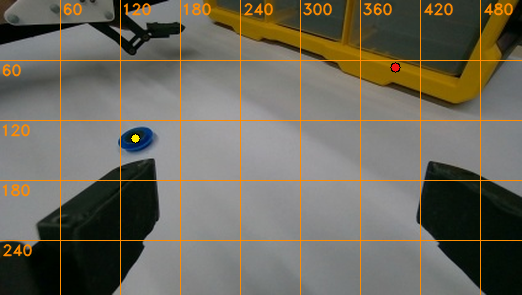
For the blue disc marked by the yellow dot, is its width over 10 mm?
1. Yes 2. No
1
